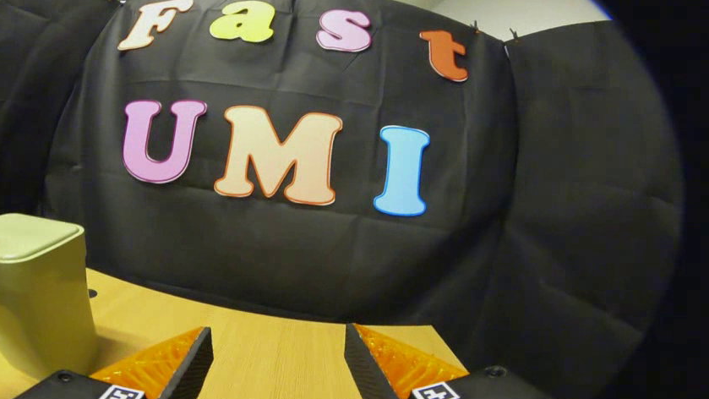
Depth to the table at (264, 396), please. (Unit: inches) approximately 13.4 in
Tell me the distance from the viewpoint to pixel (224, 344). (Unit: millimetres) approximately 478 mm
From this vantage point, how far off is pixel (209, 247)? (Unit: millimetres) approximately 739 mm
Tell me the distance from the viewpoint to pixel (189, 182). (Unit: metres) approximately 0.727 m
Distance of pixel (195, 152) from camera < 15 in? no
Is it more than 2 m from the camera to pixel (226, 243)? no
